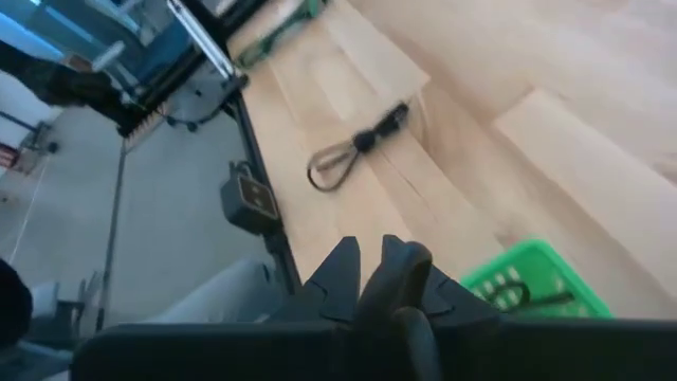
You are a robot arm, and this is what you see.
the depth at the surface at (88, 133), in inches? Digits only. 150.3
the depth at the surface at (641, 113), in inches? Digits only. 8.3
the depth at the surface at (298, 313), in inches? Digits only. 2.4
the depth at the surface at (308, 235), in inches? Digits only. 12.4
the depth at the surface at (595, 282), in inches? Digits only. 7.3
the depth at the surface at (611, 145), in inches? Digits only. 8.3
